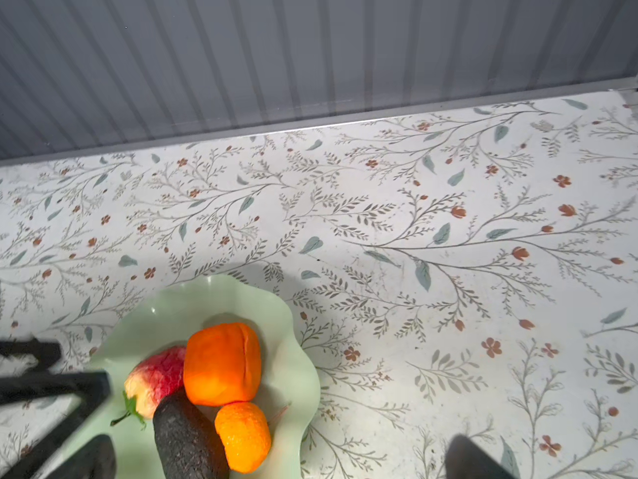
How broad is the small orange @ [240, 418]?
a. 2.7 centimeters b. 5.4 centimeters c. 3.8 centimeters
c

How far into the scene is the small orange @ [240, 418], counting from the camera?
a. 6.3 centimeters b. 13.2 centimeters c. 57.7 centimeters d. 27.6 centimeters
d

